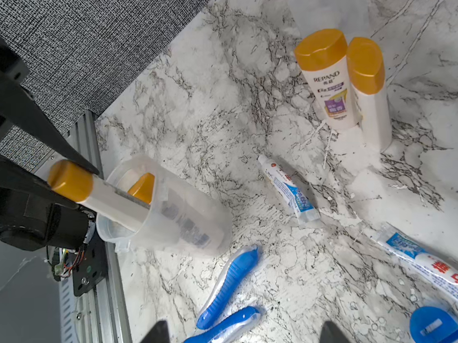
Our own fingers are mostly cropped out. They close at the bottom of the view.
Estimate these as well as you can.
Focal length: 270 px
What's the fingertip-to-target distance if the target is the small white bottle? Answer in centimeters.
17.3
